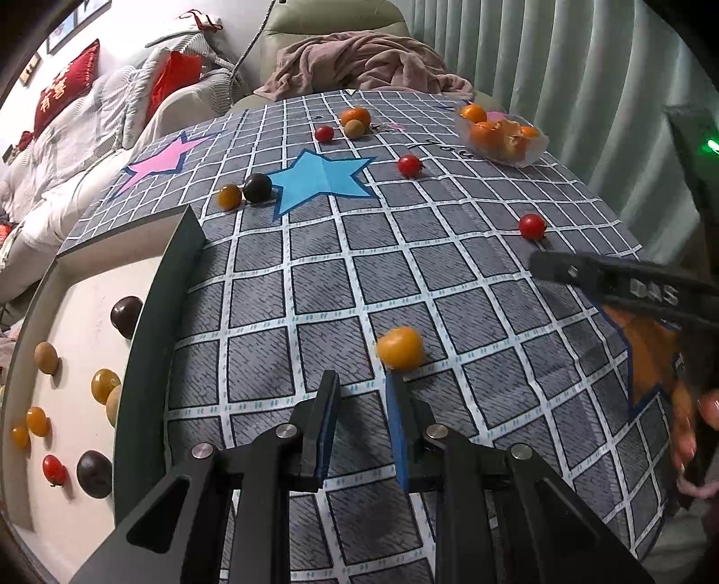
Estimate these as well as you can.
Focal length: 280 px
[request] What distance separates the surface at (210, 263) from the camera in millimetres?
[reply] Approximately 175 millimetres
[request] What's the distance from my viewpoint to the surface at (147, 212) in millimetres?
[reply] Approximately 229 millimetres
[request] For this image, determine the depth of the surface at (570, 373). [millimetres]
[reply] Approximately 127 millimetres
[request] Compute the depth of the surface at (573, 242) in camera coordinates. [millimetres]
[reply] Approximately 196 millimetres
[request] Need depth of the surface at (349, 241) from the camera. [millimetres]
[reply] Approximately 185 millimetres
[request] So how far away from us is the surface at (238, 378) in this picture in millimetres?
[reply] Approximately 127 millimetres
